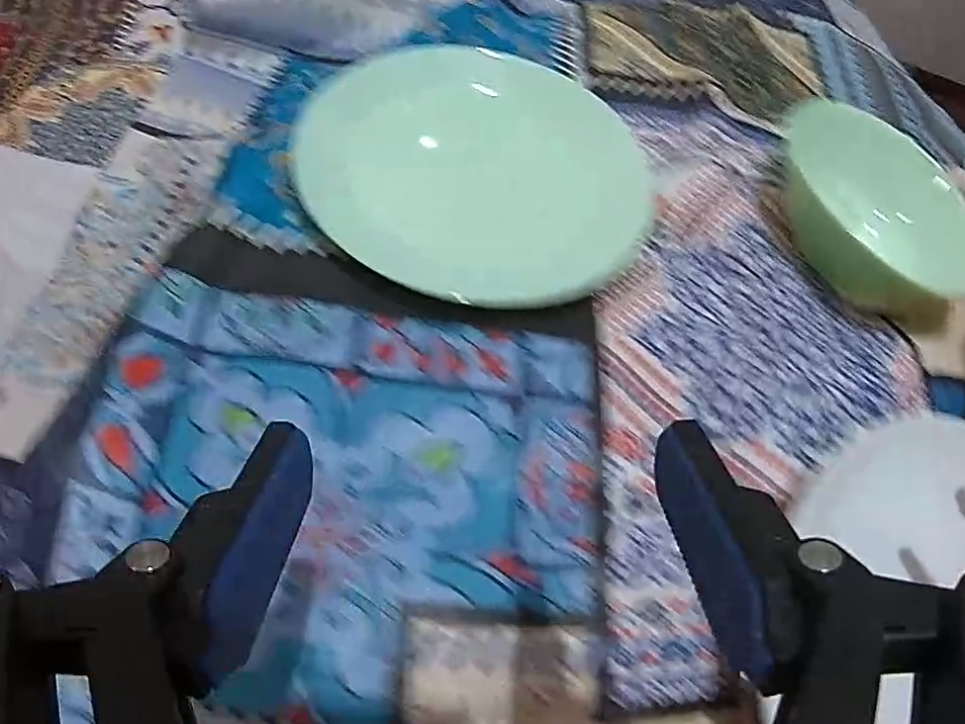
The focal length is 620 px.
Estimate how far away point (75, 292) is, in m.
0.293
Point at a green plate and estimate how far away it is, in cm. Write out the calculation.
Location: (470, 171)
Opposite edges: (291, 134), (653, 218)
Apparent span = √((653 - 291)² + (218 - 134)²) = 372 px
True span ≈ 18.6 cm
Distance from the camera = focal length × true span / apparent span = 620 × 18.6 / 372 = 31.0 cm
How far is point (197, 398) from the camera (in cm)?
21.5
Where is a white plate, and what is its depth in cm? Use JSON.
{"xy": [920, 530], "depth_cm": 19.5}
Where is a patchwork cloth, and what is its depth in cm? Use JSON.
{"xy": [384, 388], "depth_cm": 23.3}
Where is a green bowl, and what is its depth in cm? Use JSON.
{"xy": [884, 211], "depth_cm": 32.5}
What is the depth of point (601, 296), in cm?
28.0
